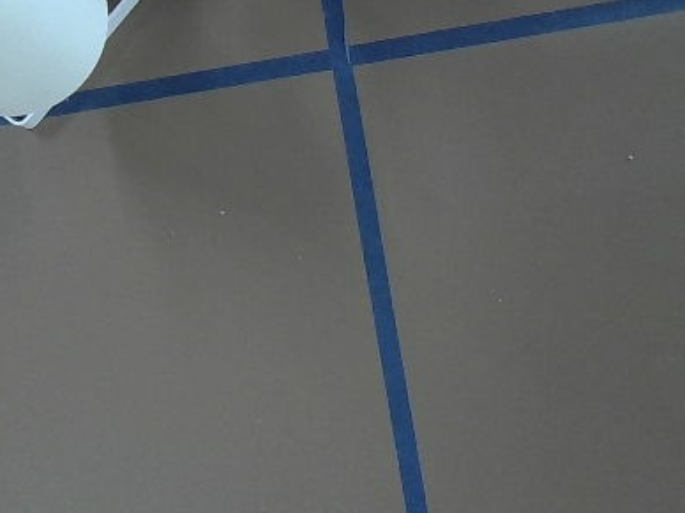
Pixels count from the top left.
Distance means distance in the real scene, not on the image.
The point at [505, 104] and the point at [661, 272] are 106 mm apart.
In this image, the depth of the point at [661, 272] is roughly 393 mm.
Measured from the camera, the point at [505, 104] is 388 mm away.
From the viewpoint of this photo, the point at [668, 235] is 393 mm away.
